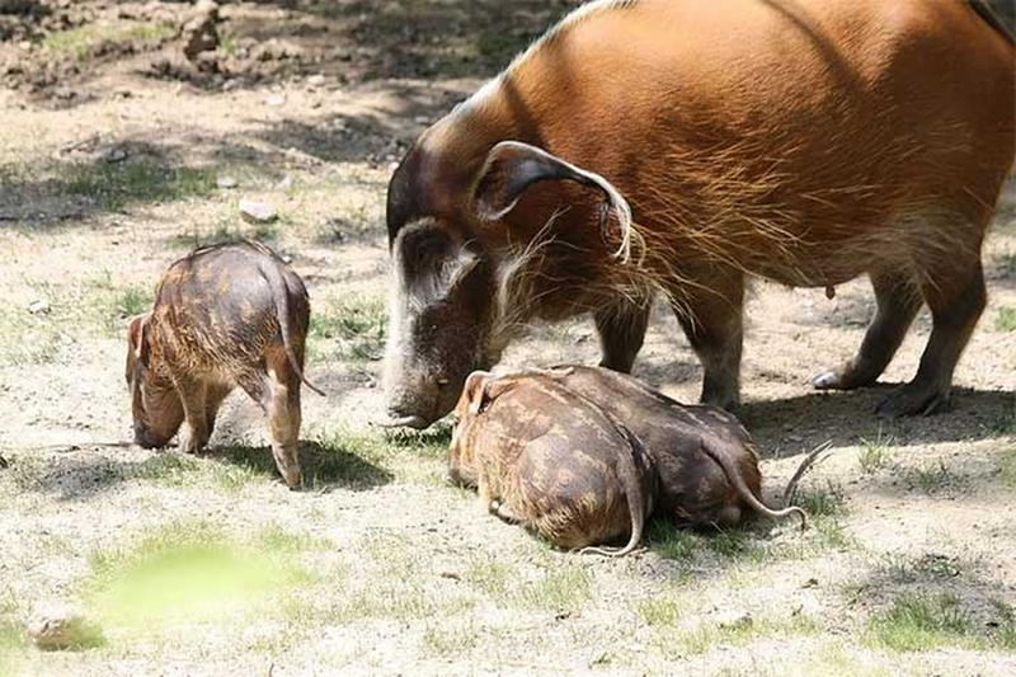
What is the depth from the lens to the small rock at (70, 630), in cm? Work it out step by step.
Edge pixels: (28, 631), (102, 631)
Physical size parallel to the image plane ≈ 17.6 cm
Size in pixels = 102 - 28 = 74 px
Focal length ≈ 3540 px
Distance from the camera = focal length × physical size / size in pixels = 3540 × 17.6 / 74 = 841.9 cm
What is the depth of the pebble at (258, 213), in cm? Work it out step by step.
Edge pixels: (238, 209), (279, 215)
Physical size parallel to the image plane ≈ 19.3 cm
Size in pixels = √((279 - 238)² + (215 - 209)²) = 41 px
Distance from the camera = focal length × physical size / size in pixels = 3540 × 19.3 / 41 = 1666.4 cm
